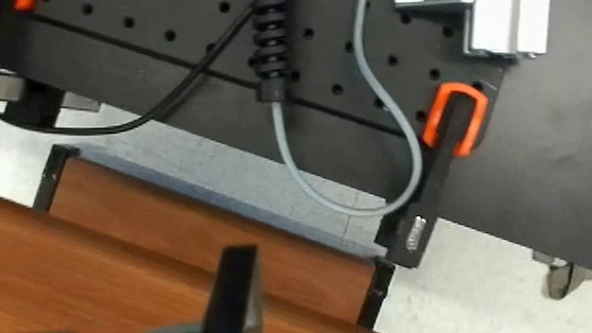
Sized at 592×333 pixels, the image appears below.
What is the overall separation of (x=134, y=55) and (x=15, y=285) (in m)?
0.14

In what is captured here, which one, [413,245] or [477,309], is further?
[477,309]

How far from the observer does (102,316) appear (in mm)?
427

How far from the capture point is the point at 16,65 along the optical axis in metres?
0.46

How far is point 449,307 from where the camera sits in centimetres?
121.3

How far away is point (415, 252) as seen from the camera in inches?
16.70

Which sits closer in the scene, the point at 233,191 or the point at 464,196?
the point at 464,196

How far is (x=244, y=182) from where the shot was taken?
3.980 feet

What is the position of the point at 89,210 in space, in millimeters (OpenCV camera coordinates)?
(-307, 66, 1184)

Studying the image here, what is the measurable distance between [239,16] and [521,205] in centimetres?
19.9

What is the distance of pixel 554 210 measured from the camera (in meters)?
0.46

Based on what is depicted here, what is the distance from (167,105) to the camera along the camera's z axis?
458 mm

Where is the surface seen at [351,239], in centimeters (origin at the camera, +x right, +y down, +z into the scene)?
(8.7, 11.3, 120.0)

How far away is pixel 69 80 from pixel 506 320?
3.030 feet

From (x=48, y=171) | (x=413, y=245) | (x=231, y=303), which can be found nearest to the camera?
(x=231, y=303)

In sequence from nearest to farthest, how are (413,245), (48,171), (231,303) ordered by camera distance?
(231,303)
(413,245)
(48,171)

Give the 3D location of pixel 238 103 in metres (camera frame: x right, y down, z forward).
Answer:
(-0.033, -0.037, 0.457)

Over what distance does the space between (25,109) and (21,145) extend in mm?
755

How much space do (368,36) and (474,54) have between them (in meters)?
0.06

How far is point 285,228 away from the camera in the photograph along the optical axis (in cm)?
121.1

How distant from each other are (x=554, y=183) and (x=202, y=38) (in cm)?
22.3

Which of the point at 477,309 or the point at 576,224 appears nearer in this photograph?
the point at 576,224

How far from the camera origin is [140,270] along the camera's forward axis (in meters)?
0.42
